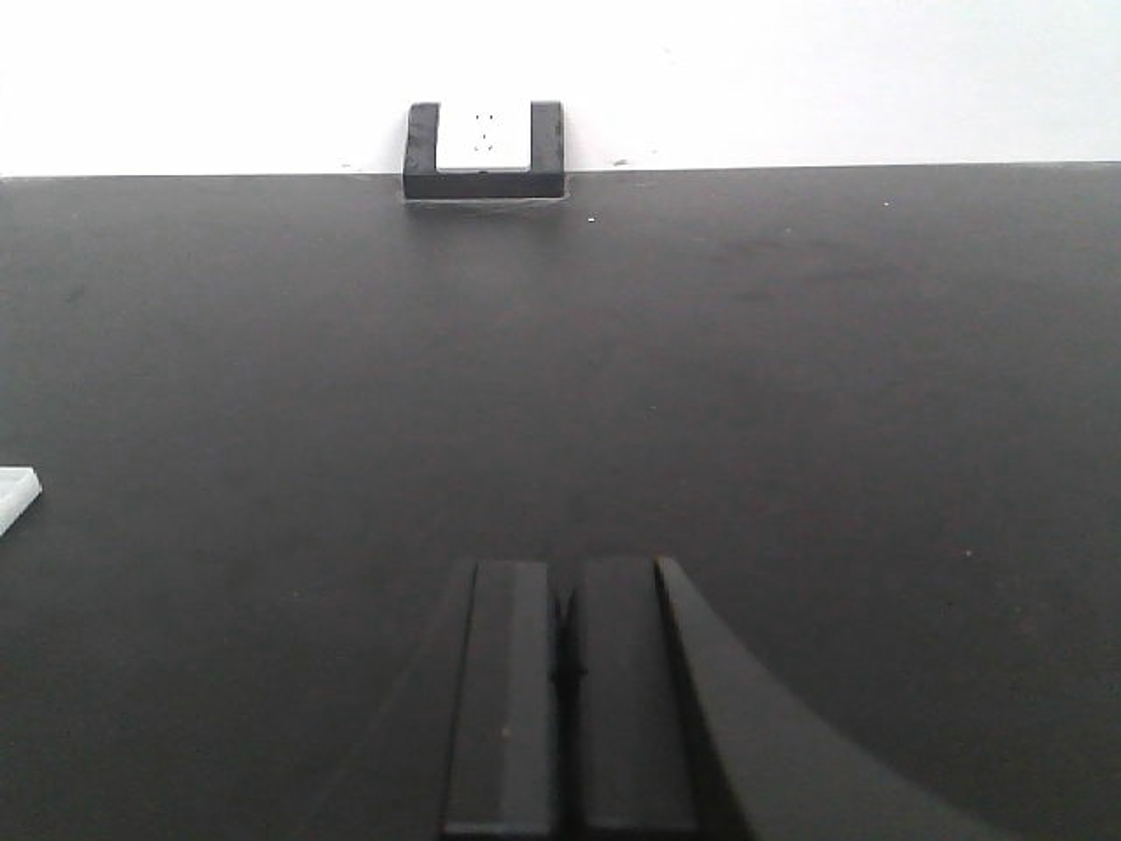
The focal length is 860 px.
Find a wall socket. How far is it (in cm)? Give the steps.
Pixel: (480, 135)
Opposite edges: (437, 136), (531, 136)
Size in pixels = 531 − 437 = 94 px
Real size ≈ 8.7 cm
Depth = focal length × real size ÷ size in pixels = 860 × 8.7 ÷ 94 = 79.6 cm
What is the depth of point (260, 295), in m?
0.61
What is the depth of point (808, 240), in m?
0.68
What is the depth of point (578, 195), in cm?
79.3
